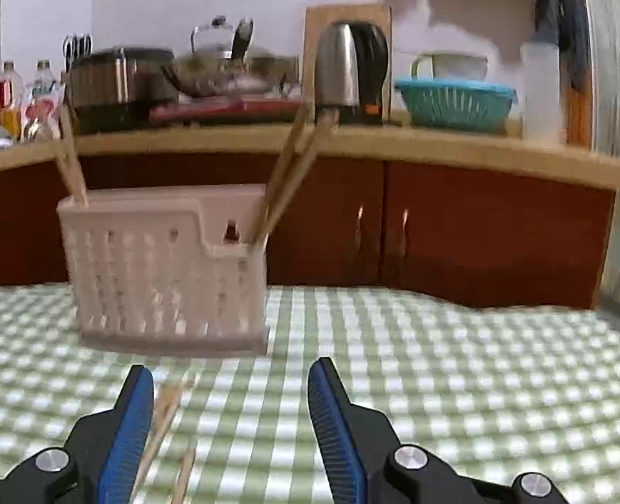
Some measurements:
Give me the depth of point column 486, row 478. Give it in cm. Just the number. 24.9
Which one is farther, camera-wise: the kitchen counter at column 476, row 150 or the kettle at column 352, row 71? kettle
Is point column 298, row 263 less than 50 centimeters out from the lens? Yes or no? no
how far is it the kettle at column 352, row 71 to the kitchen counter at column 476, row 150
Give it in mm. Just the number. 368
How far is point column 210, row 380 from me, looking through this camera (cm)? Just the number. 35.7
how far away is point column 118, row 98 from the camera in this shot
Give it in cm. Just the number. 99.8
